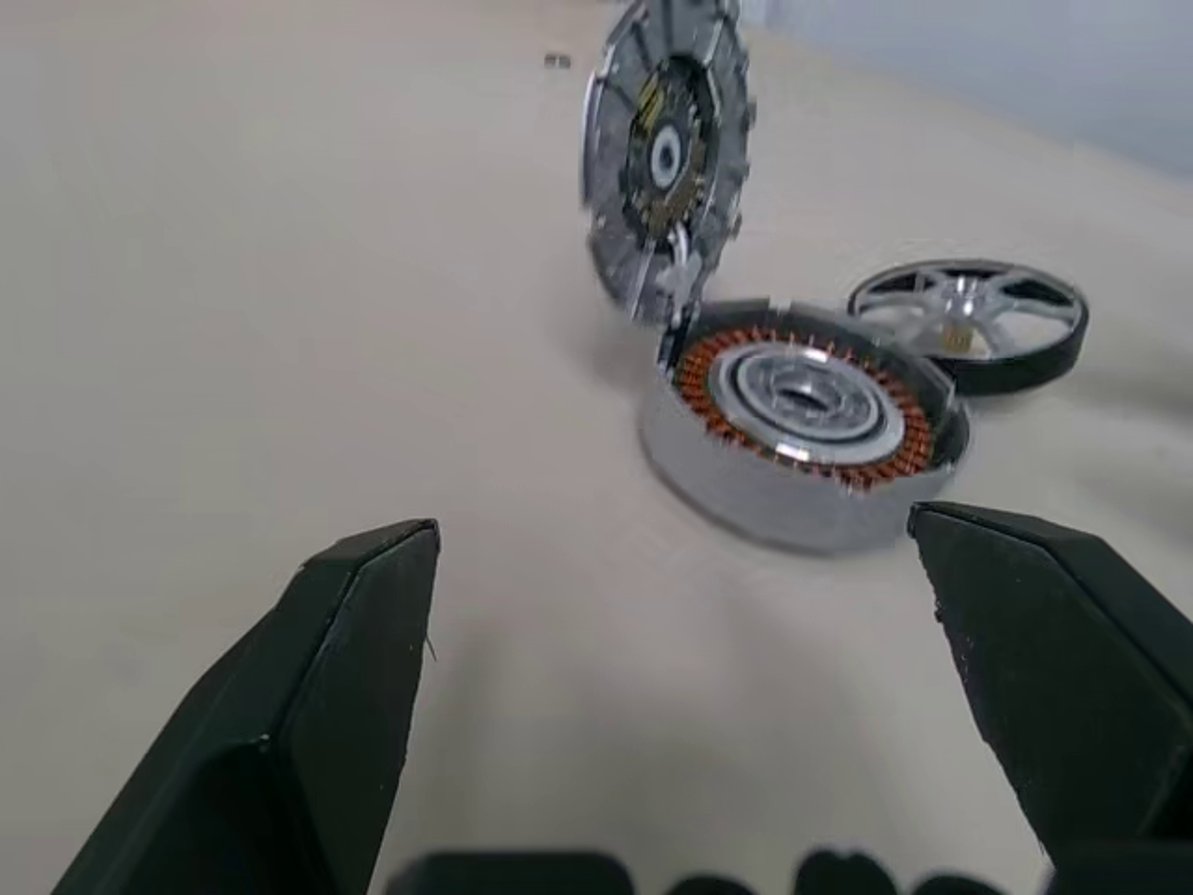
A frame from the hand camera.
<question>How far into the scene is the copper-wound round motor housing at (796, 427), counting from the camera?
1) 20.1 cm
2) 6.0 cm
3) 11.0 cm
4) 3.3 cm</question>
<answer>1</answer>
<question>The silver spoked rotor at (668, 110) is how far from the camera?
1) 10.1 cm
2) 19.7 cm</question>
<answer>2</answer>
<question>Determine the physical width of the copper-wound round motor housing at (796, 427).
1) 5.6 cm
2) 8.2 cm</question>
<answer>2</answer>
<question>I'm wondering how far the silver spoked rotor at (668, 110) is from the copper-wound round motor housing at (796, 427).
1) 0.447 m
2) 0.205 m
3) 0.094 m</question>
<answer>3</answer>
